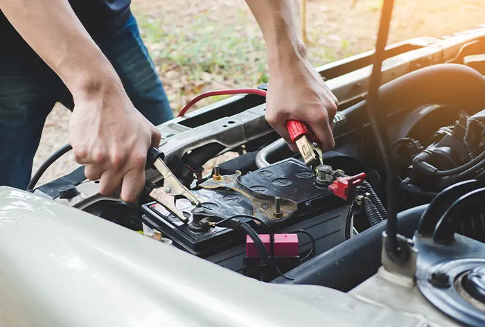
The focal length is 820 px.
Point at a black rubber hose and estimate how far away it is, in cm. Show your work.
Location: (350, 257)
Edges: (271, 282), (427, 207)
Apparent span = √((427 − 271)² + (282 − 207)²) = 173 px
Real span ≈ 22.1 cm
Distance = focal length × real span / apparent span = 820 × 22.1 / 173 = 104.8 cm
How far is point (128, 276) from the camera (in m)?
0.984
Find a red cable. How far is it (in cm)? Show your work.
Location: (220, 93)
Edges: (180, 110), (265, 91)
Apparent span = √((265 − 180)² + (110 − 91)²) = 87 px
Real span ≈ 17.6 cm
Distance = focal length × real span / apparent span = 820 × 17.6 / 87 = 165.9 cm
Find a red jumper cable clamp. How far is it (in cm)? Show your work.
Location: (305, 143)
Edges: (292, 120), (317, 166)
Apparent span = √((317 − 292)² + (166 − 120)²) = 52 px
Real span ≈ 8.5 cm
Distance = focal length × real span / apparent span = 820 × 8.5 / 52 = 134.0 cm
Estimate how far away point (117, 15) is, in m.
1.809
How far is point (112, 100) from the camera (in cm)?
122.9
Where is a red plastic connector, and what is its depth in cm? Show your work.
Location: (280, 245)
Edges: (246, 246), (297, 244)
Apparent span = √((297 − 246)² + (246 − 244)²) = 51 px
Real span ≈ 7.1 cm
Distance = focal length × real span / apparent span = 820 × 7.1 / 51 = 114.2 cm
